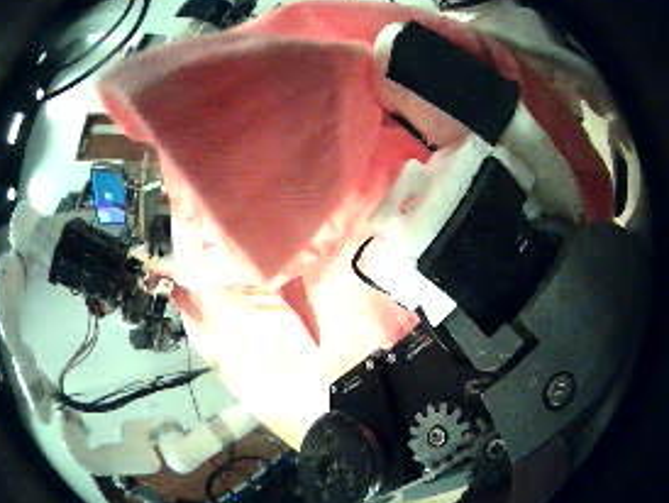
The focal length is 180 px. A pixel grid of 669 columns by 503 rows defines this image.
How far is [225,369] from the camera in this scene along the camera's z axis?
0.370 meters

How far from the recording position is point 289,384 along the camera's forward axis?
241 millimetres

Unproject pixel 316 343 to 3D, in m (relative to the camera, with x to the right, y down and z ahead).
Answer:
(-0.020, 0.108, 0.202)

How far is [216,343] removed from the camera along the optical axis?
1.215 feet

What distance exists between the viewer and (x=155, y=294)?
212 mm

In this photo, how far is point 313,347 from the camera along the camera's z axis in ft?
0.673

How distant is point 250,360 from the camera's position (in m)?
0.290

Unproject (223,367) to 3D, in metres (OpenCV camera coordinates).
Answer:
(-0.283, 0.307, 0.377)

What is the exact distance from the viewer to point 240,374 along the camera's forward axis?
32.6 cm

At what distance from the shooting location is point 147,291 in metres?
0.202

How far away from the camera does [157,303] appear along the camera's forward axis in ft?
0.711
